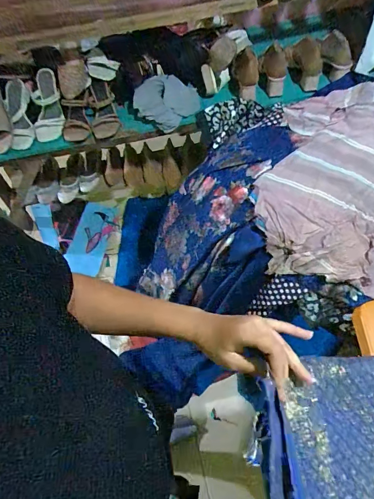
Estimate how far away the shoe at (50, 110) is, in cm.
109.4
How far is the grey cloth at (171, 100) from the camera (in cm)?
108.4
